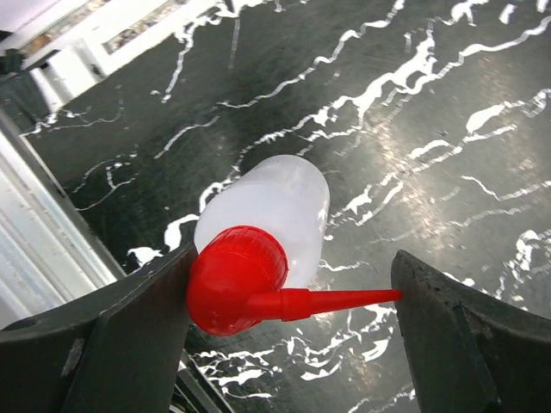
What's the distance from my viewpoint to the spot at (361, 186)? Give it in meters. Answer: 0.261m from the camera.
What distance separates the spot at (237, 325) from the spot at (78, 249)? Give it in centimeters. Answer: I get 22.4cm.
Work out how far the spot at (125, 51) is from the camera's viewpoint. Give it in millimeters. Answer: That's 252mm.
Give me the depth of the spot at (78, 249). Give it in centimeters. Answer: The depth is 29.0cm.
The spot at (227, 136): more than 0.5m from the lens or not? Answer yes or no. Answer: no
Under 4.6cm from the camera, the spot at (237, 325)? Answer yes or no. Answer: no
